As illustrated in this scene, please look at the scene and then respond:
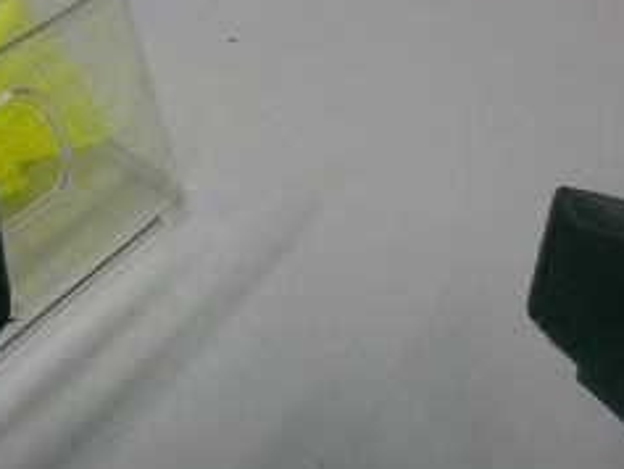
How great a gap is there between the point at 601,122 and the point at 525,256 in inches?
2.67

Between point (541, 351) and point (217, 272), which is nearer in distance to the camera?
point (541, 351)

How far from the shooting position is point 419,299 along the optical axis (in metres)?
0.163

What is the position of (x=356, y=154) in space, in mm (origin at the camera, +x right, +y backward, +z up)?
(15, -204, 28)

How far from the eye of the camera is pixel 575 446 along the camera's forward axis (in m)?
0.136

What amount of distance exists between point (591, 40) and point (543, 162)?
75mm

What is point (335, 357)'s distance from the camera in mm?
152

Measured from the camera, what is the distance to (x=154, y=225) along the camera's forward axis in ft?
0.606

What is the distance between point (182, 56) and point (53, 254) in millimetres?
131

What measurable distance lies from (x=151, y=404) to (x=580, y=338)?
102mm

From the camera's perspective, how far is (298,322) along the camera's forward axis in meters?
0.159

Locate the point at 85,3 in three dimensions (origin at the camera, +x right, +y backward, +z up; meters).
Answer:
(-0.051, -0.121, 0.052)

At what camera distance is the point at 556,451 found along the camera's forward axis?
0.135 metres

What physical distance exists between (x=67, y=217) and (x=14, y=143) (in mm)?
32

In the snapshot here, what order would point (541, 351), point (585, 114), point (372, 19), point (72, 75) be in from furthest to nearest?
point (372, 19)
point (585, 114)
point (541, 351)
point (72, 75)

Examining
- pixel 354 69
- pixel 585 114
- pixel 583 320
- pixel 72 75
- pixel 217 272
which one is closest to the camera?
pixel 583 320

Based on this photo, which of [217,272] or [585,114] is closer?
[217,272]

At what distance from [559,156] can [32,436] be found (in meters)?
0.179

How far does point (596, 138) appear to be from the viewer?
7.95 inches

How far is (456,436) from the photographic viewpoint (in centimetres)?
13.7

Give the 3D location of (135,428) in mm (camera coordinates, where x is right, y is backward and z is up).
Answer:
(-45, -140, -49)

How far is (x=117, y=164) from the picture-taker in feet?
0.516

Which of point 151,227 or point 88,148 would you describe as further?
point 151,227
